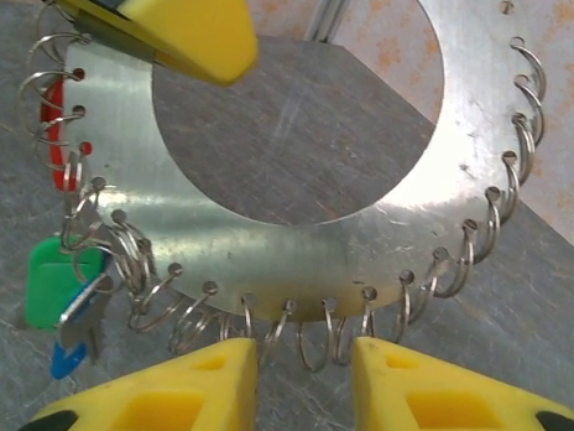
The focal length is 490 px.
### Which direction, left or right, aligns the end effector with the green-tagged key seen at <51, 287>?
left

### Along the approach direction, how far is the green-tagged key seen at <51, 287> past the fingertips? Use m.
0.053

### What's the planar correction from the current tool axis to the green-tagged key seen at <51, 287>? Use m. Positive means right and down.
[-0.081, 0.025]

